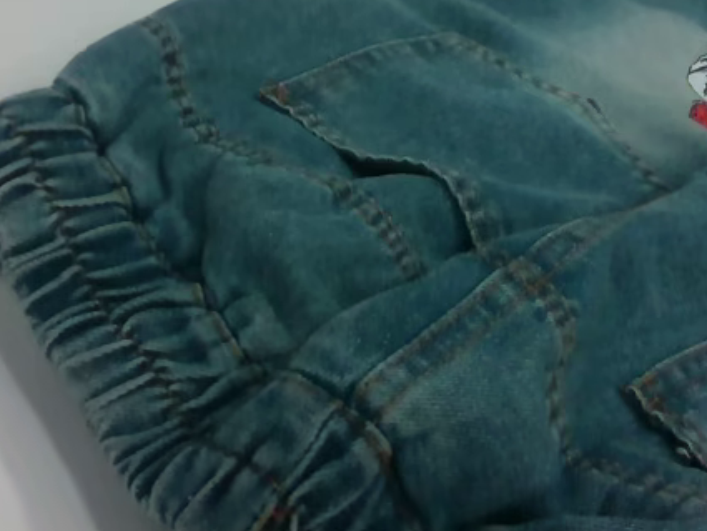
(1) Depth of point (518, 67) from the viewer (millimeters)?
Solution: 425 mm
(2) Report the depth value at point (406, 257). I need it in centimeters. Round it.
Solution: 30 cm
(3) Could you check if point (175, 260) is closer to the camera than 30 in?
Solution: yes
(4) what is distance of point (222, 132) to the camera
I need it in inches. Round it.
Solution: 13 in
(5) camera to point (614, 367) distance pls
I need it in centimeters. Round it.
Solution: 30 cm
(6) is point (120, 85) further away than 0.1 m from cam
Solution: yes
